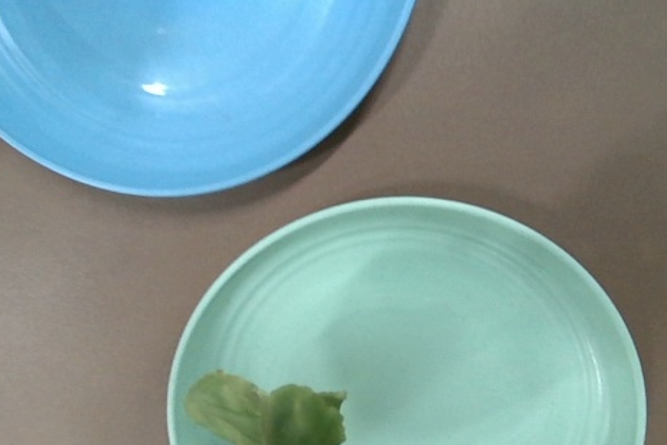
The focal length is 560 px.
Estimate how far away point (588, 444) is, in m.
0.236
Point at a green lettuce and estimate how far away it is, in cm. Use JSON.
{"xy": [291, 426], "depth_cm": 14.5}
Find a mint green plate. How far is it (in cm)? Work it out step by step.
Position in the image: (483, 359)
Opposite edges: (187, 327), (644, 421)
Span in the image = sqrt((644 - 187)^2 + (421 - 327)^2) = 467 px
Physical span: about 18.9 cm
Depth = focal length * physical span / span in the image = 560 * 18.9 / 467 = 22.7 cm
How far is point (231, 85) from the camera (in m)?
0.222
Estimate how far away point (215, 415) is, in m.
0.153
